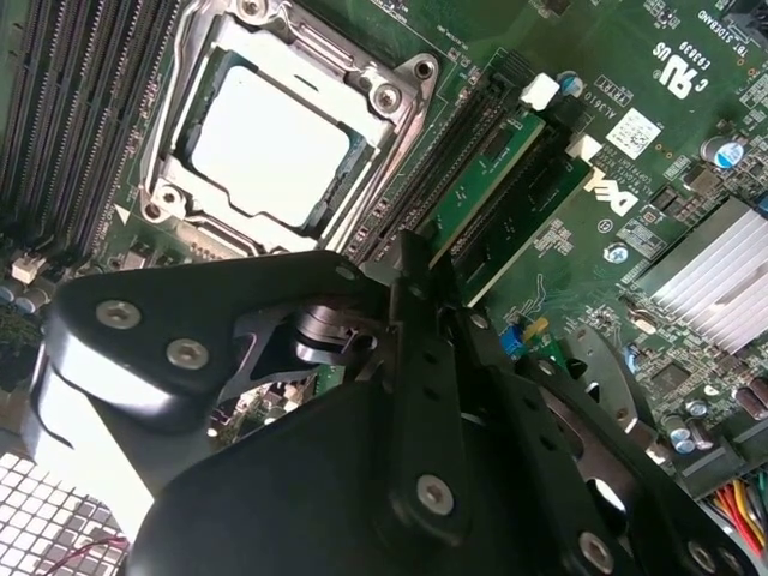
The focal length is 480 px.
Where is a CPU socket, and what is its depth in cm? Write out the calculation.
Position in the image: (283, 131)
Endpoints: (163, 100), (396, 167)
Size in the image = √((396 - 163)² + (167 - 100)²) = 242 px
Physical size ≈ 7.9 cm
Distance = focal length × physical size / size in the image = 480 × 7.9 / 242 = 15.7 cm
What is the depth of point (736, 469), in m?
0.19
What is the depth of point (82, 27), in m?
0.14
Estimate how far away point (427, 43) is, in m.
0.14
